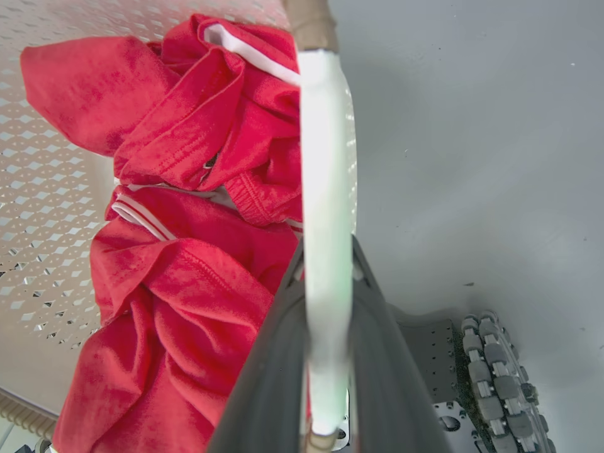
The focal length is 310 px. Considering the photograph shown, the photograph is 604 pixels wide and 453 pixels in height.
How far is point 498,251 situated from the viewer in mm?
387

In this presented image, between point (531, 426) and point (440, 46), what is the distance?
1.461 ft

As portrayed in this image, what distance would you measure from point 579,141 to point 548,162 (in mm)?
35

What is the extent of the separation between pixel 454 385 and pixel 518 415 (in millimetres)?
72

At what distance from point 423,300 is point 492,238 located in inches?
5.22

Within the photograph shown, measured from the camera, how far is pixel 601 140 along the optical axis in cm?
30.8

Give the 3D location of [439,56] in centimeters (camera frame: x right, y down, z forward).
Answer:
(15.6, -19.5, 34.0)

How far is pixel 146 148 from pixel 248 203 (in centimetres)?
6.8

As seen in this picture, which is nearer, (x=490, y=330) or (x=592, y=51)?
(x=592, y=51)

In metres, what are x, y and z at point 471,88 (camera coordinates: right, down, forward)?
(0.193, -0.158, 0.339)

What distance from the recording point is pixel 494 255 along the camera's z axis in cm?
39.1

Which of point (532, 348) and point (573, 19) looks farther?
point (532, 348)

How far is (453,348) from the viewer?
412 millimetres

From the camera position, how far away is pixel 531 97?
1.049 ft

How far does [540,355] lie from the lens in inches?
16.20

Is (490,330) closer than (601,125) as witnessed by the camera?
No

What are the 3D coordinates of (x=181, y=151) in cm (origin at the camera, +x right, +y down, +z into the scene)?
(-7.2, -4.5, 19.0)

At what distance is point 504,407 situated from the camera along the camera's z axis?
33.9 cm

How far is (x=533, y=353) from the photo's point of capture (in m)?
0.415

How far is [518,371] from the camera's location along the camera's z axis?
1.291 ft

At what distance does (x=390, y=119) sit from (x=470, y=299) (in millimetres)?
272
